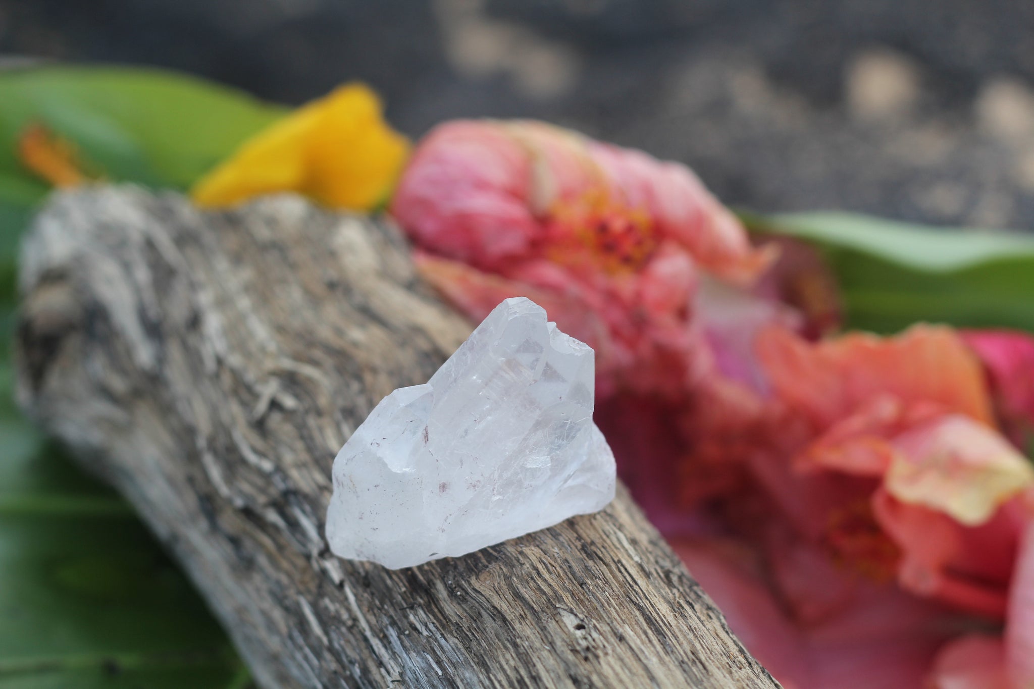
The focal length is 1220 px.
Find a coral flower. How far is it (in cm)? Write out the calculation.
Pixel: (586, 248)
Endpoints: (410, 164), (766, 322)
Size in the image = √((766 - 410)² + (322 - 164)²) = 389 px
Real size ≈ 6.0 cm
Distance from the camera = focal length × real size / size in the image = 1220 × 6.0 / 389 = 18.8 cm
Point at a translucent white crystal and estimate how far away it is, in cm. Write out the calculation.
Pixel: (476, 448)
Endpoints: (331, 547), (593, 366)
Size in the image = √((593 - 331)² + (547 - 366)²) = 318 px
Real size ≈ 3.5 cm
Distance from the camera = focal length × real size / size in the image = 1220 × 3.5 / 318 = 13.4 cm
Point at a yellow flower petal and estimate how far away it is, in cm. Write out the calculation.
Pixel: (315, 156)
Endpoints: (194, 189), (404, 138)
Size in the image = √((404 - 194)² + (189 - 138)²) = 216 px
Real size ≈ 4.0 cm
Distance from the camera = focal length × real size / size in the image = 1220 × 4.0 / 216 = 22.6 cm
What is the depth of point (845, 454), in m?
0.171
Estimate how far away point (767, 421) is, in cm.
19.1
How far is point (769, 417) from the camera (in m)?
0.190
